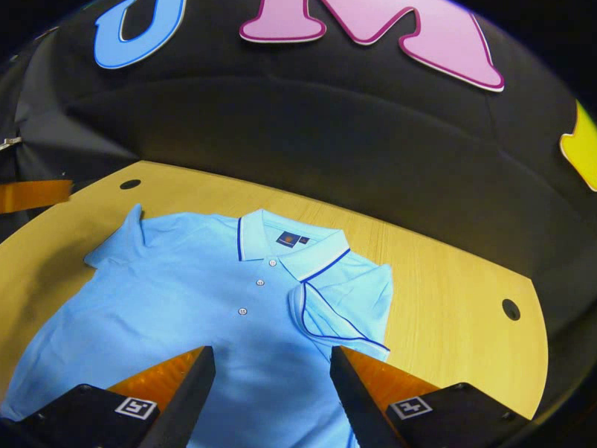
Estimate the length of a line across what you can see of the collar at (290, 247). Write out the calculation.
Actual size ≈ 14.8 cm
Edge pixels: (238, 233), (338, 260)
Apparent size = √((338 − 238)² + (260 − 233)²) = 104 px
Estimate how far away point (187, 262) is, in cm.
29.4
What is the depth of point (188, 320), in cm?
21.8
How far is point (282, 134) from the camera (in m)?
0.348
